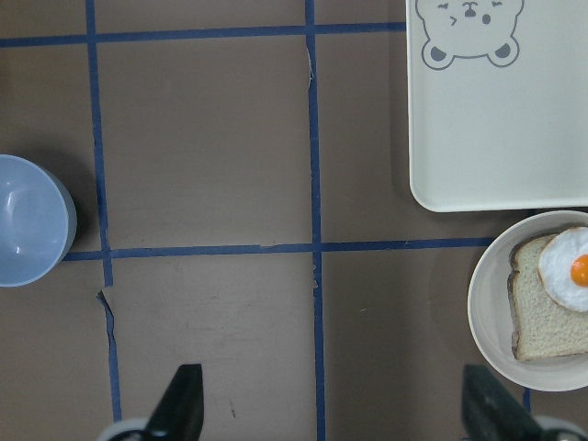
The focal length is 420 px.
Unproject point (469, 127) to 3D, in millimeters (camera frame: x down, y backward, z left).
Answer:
(-102, -468, -189)

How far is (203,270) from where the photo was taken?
48.8 cm

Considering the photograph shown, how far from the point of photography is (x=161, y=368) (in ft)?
1.633

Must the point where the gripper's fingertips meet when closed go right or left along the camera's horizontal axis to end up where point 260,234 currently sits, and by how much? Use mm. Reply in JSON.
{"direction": "left", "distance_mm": 54}

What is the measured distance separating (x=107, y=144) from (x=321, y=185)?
9.64 inches

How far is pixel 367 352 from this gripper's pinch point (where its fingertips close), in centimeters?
35.2

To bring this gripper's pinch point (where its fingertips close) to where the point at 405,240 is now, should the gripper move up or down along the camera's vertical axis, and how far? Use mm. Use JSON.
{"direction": "up", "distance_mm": 35}

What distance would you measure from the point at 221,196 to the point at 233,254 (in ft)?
0.224

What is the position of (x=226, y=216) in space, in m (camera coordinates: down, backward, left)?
(-0.004, -0.482, 0.081)

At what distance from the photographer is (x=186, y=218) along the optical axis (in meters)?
0.483

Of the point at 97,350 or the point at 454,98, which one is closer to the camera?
the point at 454,98

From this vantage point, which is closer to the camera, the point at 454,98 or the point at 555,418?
the point at 454,98

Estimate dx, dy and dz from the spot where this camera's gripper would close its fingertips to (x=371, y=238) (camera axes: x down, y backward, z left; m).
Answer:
(-0.037, -0.321, -0.072)

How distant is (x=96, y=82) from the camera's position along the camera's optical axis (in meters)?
0.472

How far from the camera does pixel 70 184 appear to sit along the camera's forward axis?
18.96 inches

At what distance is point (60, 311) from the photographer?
1.621 ft

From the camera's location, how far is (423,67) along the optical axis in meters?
0.463

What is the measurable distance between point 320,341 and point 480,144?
0.285 meters

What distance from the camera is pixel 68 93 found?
0.473m

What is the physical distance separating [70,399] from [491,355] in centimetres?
48.9

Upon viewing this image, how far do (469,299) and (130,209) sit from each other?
389 millimetres

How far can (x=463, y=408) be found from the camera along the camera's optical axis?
0.478 ft

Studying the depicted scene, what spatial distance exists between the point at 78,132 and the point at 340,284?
13.44 inches

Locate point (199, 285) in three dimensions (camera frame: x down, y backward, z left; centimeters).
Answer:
(7.5, -48.9, 11.3)
